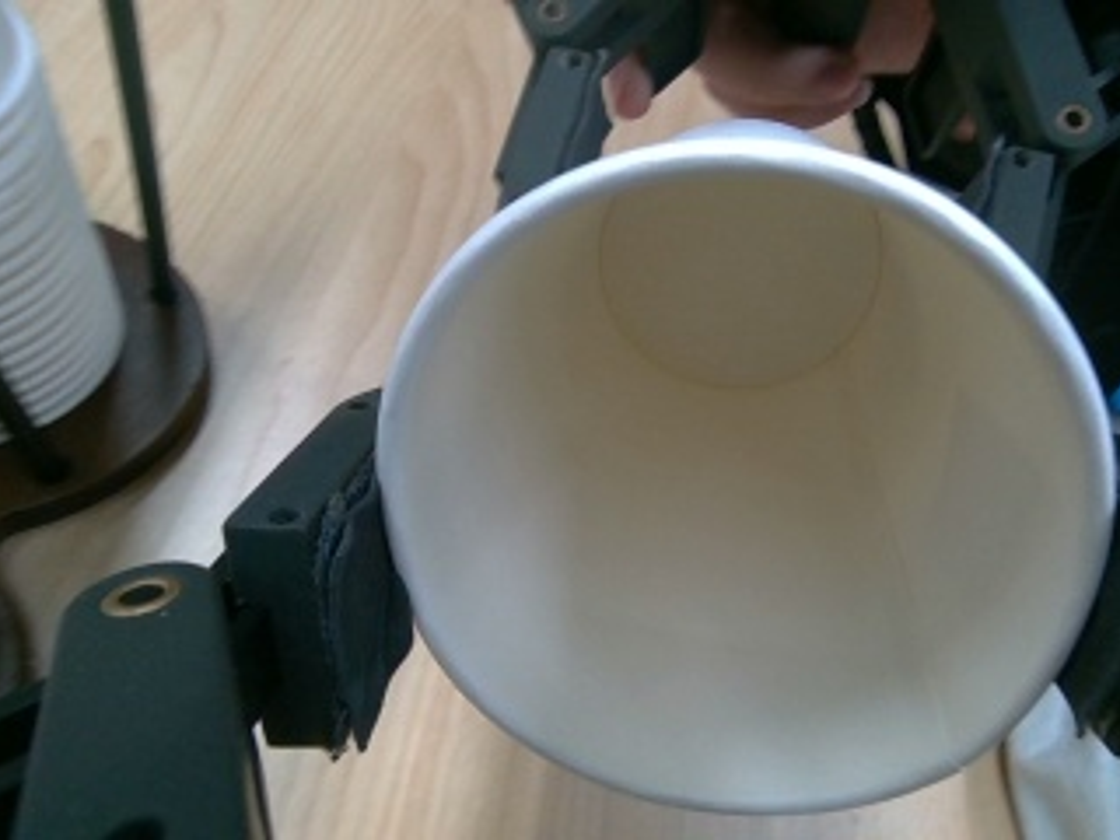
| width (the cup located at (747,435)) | 3 inches |
